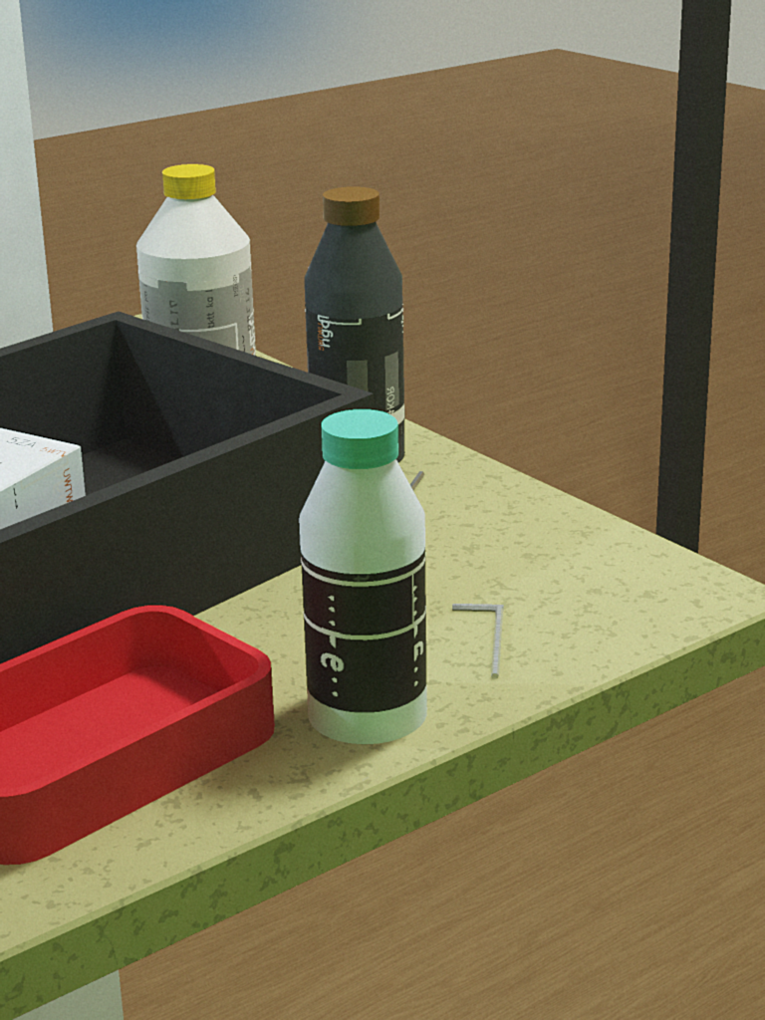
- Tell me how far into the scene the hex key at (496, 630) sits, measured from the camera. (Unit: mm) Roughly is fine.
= 814
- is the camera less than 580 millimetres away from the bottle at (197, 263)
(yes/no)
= No
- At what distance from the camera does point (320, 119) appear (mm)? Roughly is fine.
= 5952
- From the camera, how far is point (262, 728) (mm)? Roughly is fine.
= 733
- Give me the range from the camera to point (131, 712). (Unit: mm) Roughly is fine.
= 755
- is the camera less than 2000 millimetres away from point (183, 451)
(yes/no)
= Yes
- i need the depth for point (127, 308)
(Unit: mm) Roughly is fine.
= 4177
